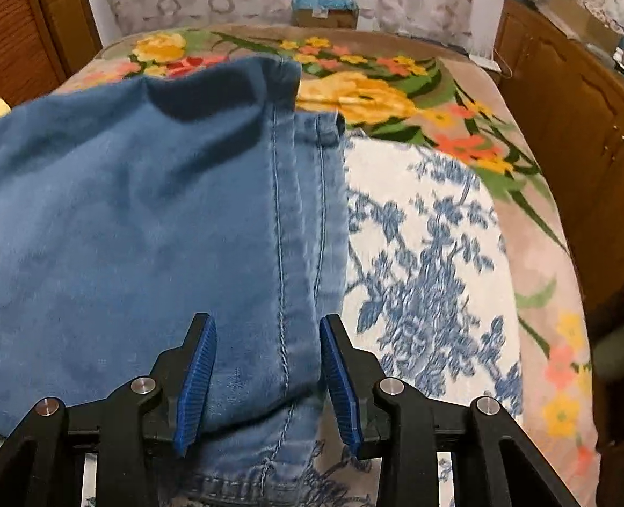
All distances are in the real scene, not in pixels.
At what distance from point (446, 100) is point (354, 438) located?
0.92m

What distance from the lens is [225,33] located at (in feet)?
3.17

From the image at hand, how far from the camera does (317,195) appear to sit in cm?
17.8

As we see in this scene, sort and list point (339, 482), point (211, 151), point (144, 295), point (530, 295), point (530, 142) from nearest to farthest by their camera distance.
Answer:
point (339, 482) → point (144, 295) → point (211, 151) → point (530, 295) → point (530, 142)

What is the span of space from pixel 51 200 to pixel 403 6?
6.033ft

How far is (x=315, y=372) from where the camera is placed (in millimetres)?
123

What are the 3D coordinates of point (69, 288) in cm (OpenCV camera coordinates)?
(-12.0, 1.9, 13.4)

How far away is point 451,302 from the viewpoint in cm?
15.4

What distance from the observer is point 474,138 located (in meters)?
0.70

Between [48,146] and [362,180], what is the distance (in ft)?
0.70

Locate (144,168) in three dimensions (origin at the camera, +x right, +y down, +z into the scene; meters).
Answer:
(-0.099, -0.050, 0.176)

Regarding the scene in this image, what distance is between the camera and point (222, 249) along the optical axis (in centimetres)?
15.5

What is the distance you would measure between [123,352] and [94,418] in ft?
0.23

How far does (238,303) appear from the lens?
139 mm

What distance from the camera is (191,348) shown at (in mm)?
92

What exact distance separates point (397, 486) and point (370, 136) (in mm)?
679

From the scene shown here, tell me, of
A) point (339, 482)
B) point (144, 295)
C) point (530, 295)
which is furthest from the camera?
point (530, 295)

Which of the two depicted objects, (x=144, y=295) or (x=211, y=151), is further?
(x=211, y=151)

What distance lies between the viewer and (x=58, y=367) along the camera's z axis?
113 mm

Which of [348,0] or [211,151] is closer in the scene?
[211,151]

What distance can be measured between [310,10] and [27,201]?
158.4 cm

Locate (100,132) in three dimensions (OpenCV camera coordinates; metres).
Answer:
(-0.142, -0.082, 0.182)

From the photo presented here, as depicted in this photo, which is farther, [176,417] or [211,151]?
[211,151]
